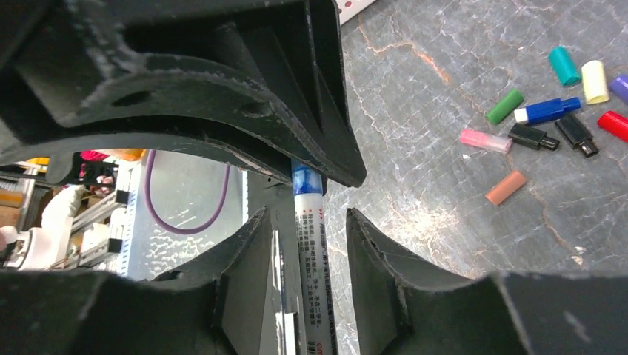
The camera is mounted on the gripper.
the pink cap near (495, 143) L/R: right
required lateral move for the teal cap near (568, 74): right
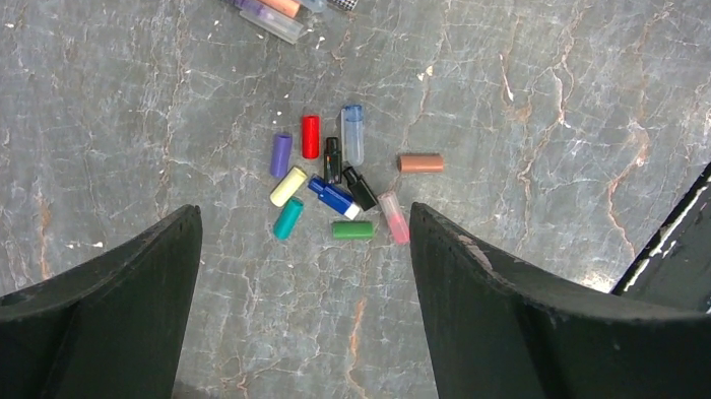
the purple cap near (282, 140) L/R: left
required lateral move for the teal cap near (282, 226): left
